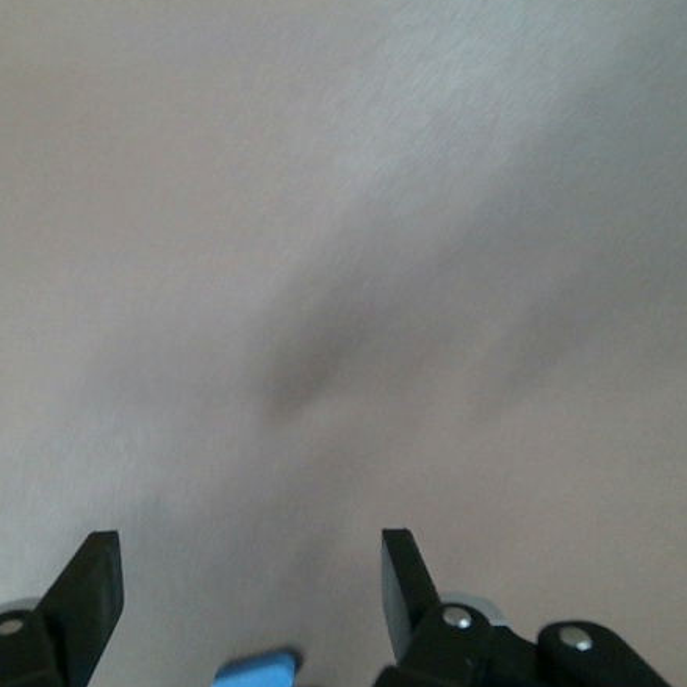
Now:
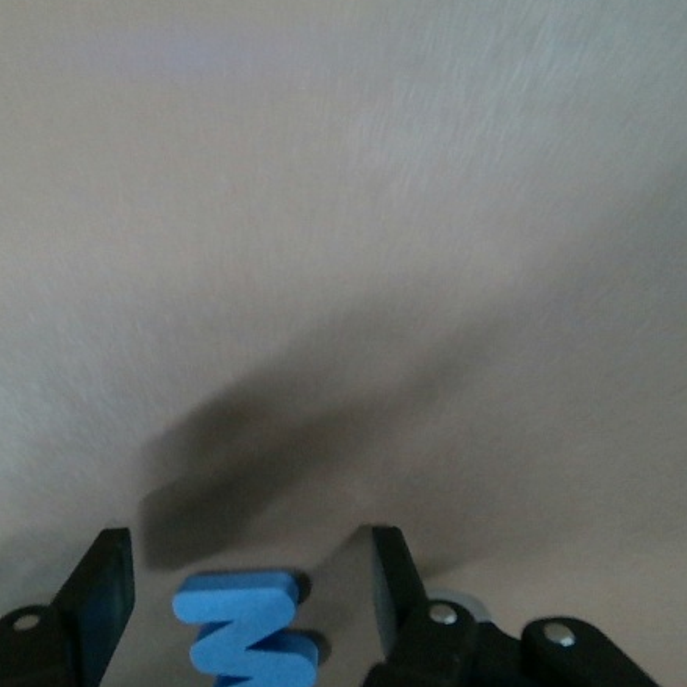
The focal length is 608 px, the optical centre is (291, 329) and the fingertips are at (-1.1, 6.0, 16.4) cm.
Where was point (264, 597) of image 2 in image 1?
[272, 673]
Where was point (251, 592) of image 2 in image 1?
[262, 671]
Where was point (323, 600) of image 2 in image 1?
[321, 665]
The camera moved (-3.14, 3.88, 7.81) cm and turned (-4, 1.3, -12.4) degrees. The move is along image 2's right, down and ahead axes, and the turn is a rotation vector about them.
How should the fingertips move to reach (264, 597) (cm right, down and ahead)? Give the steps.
Match in image 1: (272, 673)
Lens distortion: small
Corrected for the turn = (272, 673) rotated by (4, -1.3, 12.4) degrees = (193, 607)
Shift in x = 193 − 264 = -71 px
Pixels from centre = 193 − 291 = -98 px
Depth = (focal length × move right − pixels from centre × move ahead) / shift = (608 × (-3.14) − (-98) × 7.81) / (-71) = (-1909.12 − (-765.38)) / (-71) = -1143.74 / (-71) = 16.1 cm
Right of the camera = (x − centre x) × depth / focal length = (264 − 291) × 16.1 / 608 = -0.7 cm
Down from the camera = (y − centre y) × depth / focal length = (597 − 329) × 16.1 / 608 = 7.1 cm
Offset = (right, down, depth) − fingertips = (-0.7, 7.1, 16.1) − (-1.1, 6.0, 16.4) = (0.4, 1.1, -0.3) cm
Between the fingers? maybe
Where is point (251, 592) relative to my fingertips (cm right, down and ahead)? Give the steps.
Match in image 1: (262, 671)
Lens distortion: small
Corrected for the turn = (262, 671) rotated by (4, -1.3, 12.4) degrees = (184, 603)
Shift in x = 184 − 251 = -67 px
Pixels from centre = 184 − 291 = -107 px
Depth = (focal length × move right − pixels from centre × move ahead) / shift = (608 × (-3.14) − (-107) × 7.81) / (-67) = (-1909.12 − (-835.67)) / (-67) = -1073.45 / (-67) = 16.0 cm
Right of the camera = (x − centre x) × depth / focal length = (251 − 291) × 16.0 / 608 = -1.1 cm
Down from the camera = (y − centre y) × depth / focal length = (592 − 329) × 16.0 / 608 = 6.9 cm
Offset = (right, down, depth) − fingertips = (-1.1, 6.9, 16.0) − (-1.1, 6.0, 16.4) = (0.0, 0.9, -0.4) cm
Between the fingers? yes
